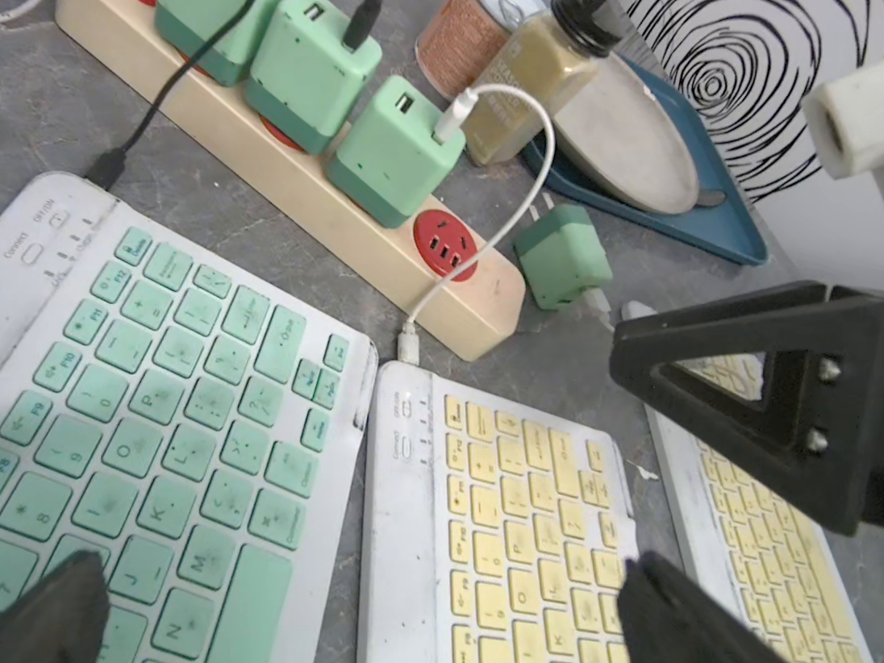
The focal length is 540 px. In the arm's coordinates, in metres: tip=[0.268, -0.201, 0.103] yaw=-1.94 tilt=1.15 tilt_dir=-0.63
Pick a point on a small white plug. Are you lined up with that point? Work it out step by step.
Small white plug: at (449, 124)
Where the gripper would land if lowered straight down: (205, 610)
Error right in the image ≈ 0.043 m
Error up in the image ≈ 0.145 m
Image right, in the arm's axes = (cos(yaw), sin(yaw)) = (cos(-1.94), sin(-1.94)) = (-0.361, -0.933)
Image up, in the arm's axes = (-sin(yaw), cos(yaw)) = (0.933, -0.361)
Move = error right × image right + error up × image up = 0.043 × (-0.361, -0.933) + 0.145 × (0.933, -0.361) = (0.120, -0.092) m
New position = tip + move = (0.268, -0.201) + (0.120, -0.092) = (0.388, -0.293) m
Distance to move = √(0.120² + (-0.092)²) = 0.151 m
Lined up (within 0.02 m)? 0.151 ≥ 0.02, so no
